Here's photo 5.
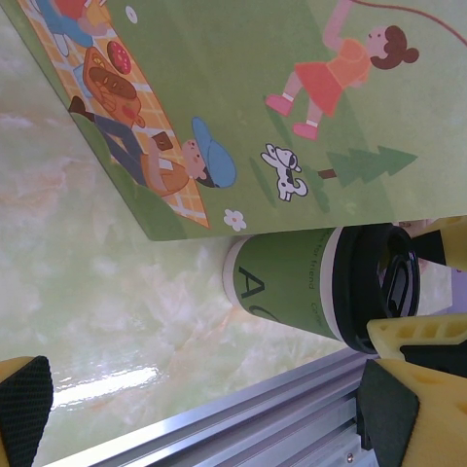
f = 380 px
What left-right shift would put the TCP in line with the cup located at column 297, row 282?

right: 5.7 cm

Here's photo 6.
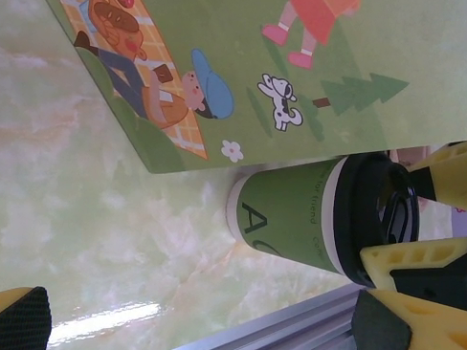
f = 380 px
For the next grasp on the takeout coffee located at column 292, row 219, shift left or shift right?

right

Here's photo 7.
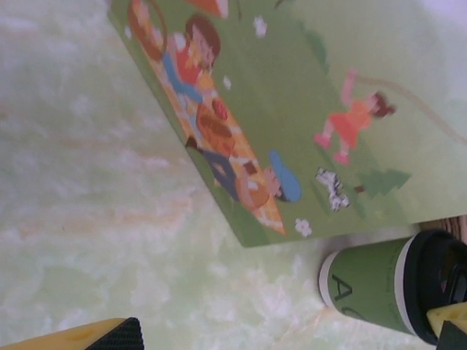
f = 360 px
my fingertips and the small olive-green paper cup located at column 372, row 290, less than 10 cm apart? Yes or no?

no

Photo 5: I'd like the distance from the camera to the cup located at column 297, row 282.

roughly 23.7 cm

